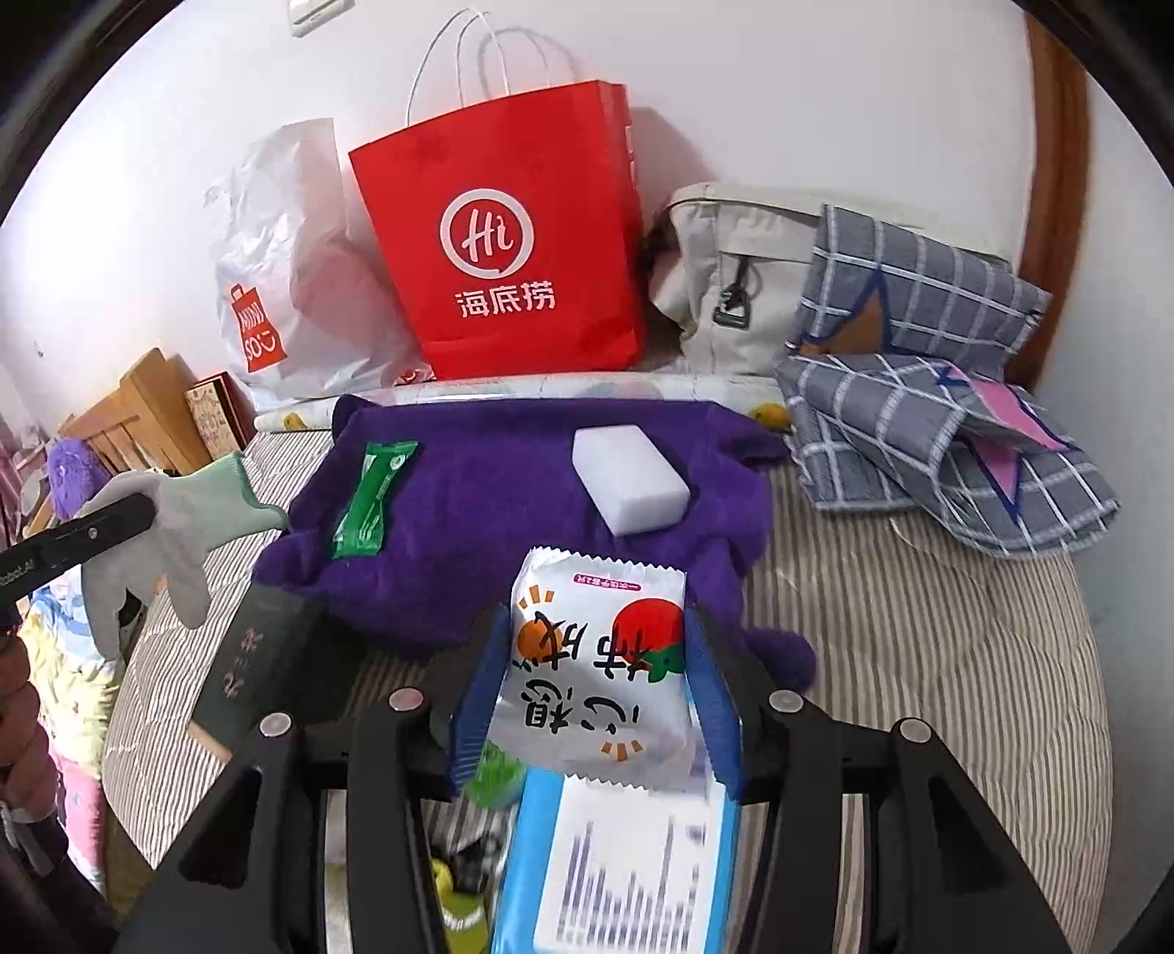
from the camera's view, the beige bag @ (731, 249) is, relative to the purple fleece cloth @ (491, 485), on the right.
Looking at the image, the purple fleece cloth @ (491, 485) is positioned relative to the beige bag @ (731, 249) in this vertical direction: down.
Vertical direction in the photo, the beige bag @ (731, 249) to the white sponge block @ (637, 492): down.
